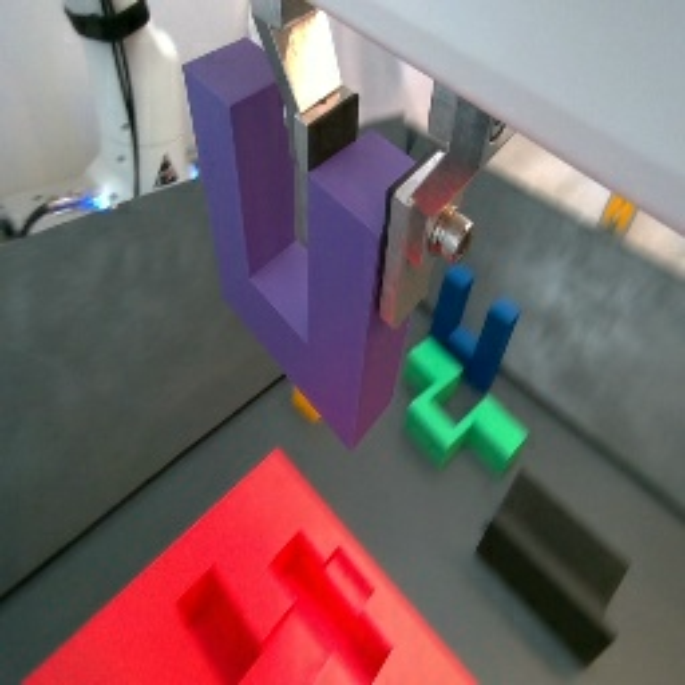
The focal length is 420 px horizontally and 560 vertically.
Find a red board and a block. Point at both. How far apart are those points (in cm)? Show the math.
Red board: at (268, 587), depth ≈ 33.1 cm
Block: at (560, 547), depth ≈ 43.8 cm
Difference across the image ≈ 29.1 cm
Depth difference = 43.8 − 33.1 = 10.7 cm
Distance = √(difference across the image² + depth difference²) = √(29.1² + 10.7²) = 31.0 cm
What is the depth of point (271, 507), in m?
0.37
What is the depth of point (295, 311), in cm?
19.2
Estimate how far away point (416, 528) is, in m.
0.44
